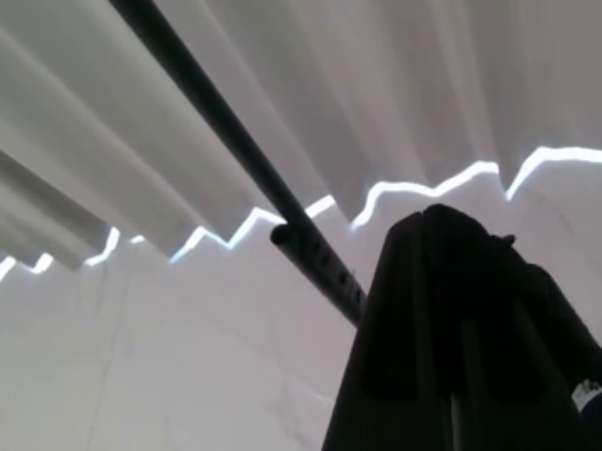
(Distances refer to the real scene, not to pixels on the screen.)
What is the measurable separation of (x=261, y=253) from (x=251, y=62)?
559 millimetres

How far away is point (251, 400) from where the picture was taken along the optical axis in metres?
1.28

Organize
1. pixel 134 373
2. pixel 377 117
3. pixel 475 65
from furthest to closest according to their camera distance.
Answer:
pixel 134 373, pixel 377 117, pixel 475 65

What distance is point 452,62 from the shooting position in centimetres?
106.3

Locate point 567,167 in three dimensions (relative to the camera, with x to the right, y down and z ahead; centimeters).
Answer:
(64.1, -14.0, 123.5)

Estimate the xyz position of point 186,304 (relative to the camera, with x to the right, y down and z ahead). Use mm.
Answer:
(-293, 211, 1490)

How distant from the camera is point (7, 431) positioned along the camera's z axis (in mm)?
1520

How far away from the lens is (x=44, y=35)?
106.2 cm

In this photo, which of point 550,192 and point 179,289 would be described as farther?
point 179,289

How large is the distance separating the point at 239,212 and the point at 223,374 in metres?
0.43

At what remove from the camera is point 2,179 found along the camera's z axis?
1.45 meters

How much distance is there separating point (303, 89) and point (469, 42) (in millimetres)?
341

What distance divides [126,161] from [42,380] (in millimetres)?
666

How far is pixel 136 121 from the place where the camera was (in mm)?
1243

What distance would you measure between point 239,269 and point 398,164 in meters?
0.50

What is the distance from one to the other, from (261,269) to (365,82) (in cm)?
56.9

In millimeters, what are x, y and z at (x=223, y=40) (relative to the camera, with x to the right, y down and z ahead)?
(-136, -336, 1036)

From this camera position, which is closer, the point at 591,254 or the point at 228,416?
the point at 591,254

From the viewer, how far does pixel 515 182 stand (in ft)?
4.18

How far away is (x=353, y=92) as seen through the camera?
1154mm

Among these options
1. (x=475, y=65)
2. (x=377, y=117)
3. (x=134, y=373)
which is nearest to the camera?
(x=475, y=65)

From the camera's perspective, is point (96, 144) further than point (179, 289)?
No

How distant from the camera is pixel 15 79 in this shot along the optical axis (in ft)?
3.79
